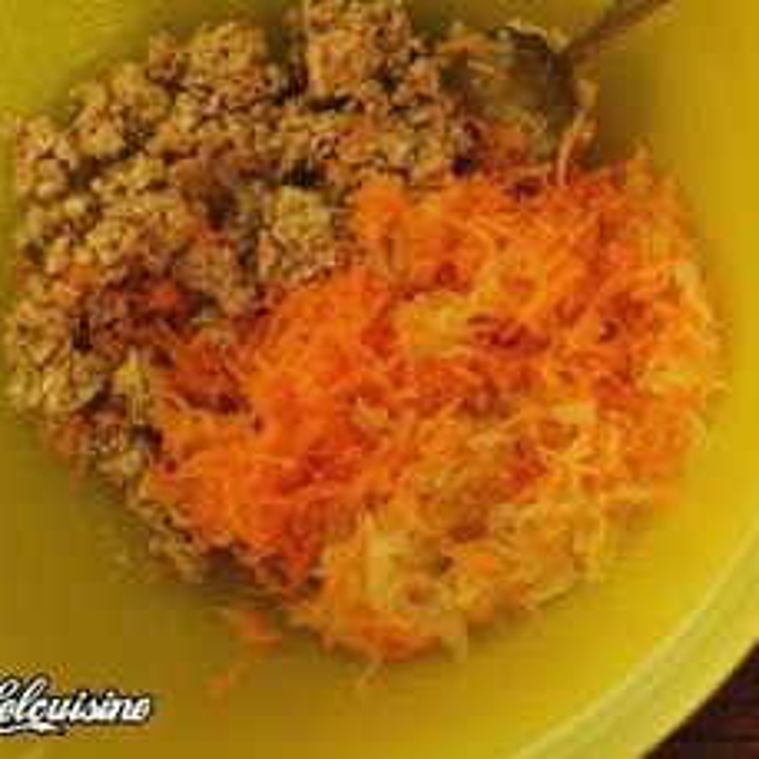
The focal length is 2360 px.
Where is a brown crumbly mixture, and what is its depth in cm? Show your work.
Pixel: (203, 207)
Edge pixels: (18, 406), (396, 1)
Span in pixels = √((396 - 18)² + (406 - 1)²) = 554 px
Physical span ≈ 15.0 cm
Distance = focal length · physical span / span in pixels = 2360 · 15.0 / 554 = 63.9 cm
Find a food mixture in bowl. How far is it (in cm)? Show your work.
Pixel: (356, 323)
Edge pixels: (4, 130), (674, 482)
Span in pixels = √((674 - 4)² + (482 - 130)²) = 757 px
Physical span ≈ 19.9 cm
Distance = focal length · physical span / span in pixels = 2360 · 19.9 / 757 = 62.0 cm
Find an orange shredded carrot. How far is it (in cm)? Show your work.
Pixel: (452, 406)
Edge pixels: (213, 545), (691, 253)
Span in pixels = √((691 - 213)² + (545 - 253)²) = 560 px
Physical span ≈ 14.5 cm
Distance = focal length · physical span / span in pixels = 2360 · 14.5 / 560 = 61.1 cm
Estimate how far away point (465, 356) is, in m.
0.614
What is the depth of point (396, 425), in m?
0.612
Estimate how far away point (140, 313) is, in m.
0.641
